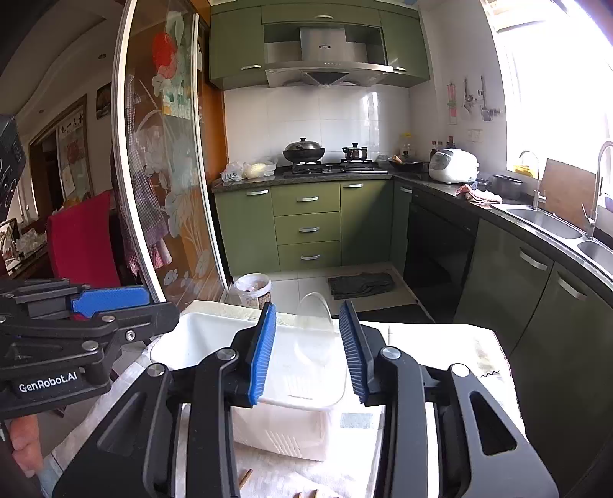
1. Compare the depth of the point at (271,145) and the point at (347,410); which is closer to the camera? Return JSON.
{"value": "point at (347,410)"}
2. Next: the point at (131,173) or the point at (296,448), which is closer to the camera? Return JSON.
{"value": "point at (296,448)"}
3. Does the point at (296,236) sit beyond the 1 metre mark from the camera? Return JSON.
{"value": true}
